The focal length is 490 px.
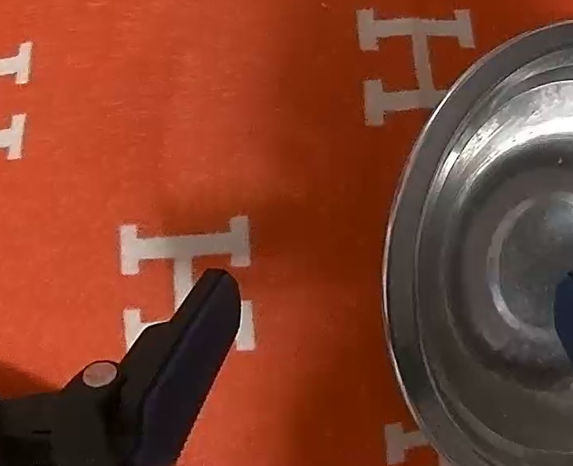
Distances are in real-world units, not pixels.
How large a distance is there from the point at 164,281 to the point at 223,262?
22 mm

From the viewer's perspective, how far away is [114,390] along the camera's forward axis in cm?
8.1

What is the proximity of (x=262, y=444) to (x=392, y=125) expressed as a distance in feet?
0.395

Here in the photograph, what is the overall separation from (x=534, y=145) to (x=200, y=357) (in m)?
0.122

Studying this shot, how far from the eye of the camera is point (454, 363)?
0.138m

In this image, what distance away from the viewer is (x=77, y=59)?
16.2 cm

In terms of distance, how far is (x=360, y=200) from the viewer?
16.2cm

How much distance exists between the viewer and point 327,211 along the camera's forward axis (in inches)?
6.37

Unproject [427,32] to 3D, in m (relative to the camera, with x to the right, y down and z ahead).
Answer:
(0.050, -0.074, 0.164)

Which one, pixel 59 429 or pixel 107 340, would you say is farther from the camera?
pixel 107 340

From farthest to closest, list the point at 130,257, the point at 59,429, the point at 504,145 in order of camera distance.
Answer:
the point at 130,257 → the point at 504,145 → the point at 59,429

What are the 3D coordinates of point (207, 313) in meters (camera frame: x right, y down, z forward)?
(-0.017, 0.018, 0.105)

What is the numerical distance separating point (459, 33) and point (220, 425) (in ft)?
0.547

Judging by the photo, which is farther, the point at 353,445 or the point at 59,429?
the point at 353,445

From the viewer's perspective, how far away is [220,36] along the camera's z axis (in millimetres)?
163

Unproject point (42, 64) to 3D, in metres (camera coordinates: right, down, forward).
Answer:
(-0.096, -0.058, 0.162)

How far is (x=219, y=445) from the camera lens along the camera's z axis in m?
0.160

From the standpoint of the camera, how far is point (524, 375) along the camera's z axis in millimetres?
153

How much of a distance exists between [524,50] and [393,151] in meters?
0.060

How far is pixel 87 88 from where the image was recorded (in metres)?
0.162

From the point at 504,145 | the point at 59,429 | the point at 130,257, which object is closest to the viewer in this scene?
the point at 59,429
